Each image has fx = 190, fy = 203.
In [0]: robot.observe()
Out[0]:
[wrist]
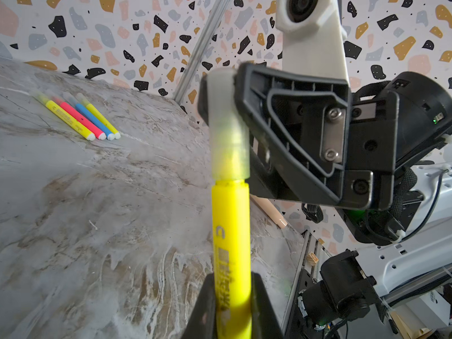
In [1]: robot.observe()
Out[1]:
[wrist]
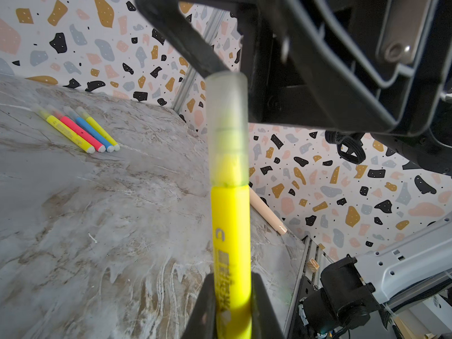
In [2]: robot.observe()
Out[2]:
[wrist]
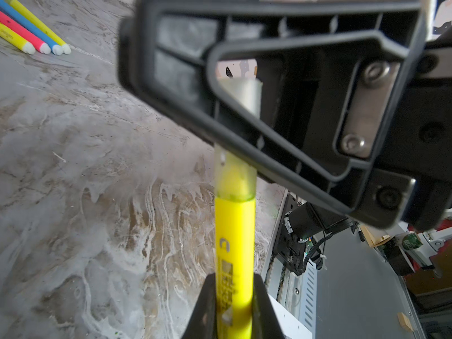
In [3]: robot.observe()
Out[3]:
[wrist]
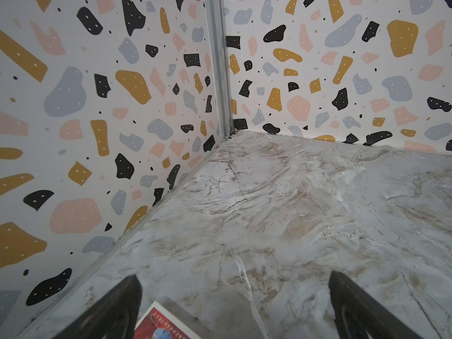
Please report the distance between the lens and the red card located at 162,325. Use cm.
16.6 centimetres
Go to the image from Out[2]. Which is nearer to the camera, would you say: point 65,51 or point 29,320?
point 29,320
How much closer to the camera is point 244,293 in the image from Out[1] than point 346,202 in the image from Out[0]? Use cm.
3.5 centimetres
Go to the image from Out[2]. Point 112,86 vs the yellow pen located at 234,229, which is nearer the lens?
the yellow pen located at 234,229
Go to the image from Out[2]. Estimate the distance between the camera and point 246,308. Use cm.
6.7 centimetres
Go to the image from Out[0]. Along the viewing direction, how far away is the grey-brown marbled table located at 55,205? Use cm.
26.8 centimetres
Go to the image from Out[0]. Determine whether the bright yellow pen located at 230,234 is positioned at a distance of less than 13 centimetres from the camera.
yes
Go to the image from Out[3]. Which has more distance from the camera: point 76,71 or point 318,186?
point 318,186
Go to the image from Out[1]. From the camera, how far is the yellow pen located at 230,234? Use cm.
6.6 centimetres
